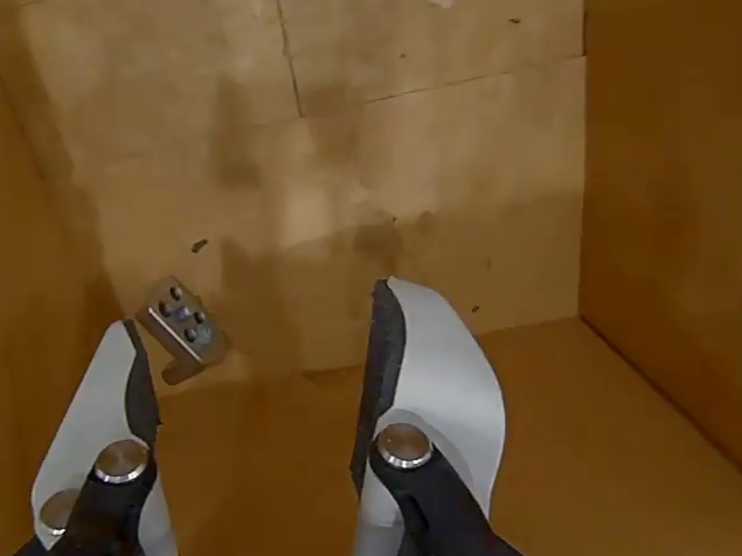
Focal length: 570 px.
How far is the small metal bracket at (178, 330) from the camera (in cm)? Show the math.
Physical size ≈ 4.4 cm
Endpoints: (154, 289), (202, 371)
Apparent size = √((202 − 154)² + (371 − 289)²) = 95 px
Distance from the camera = focal length × physical size ÷ apparent size = 570 × 4.4 ÷ 95 = 26.4 cm
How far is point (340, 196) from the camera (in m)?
0.23
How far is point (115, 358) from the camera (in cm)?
10.9
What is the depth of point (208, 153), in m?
0.22
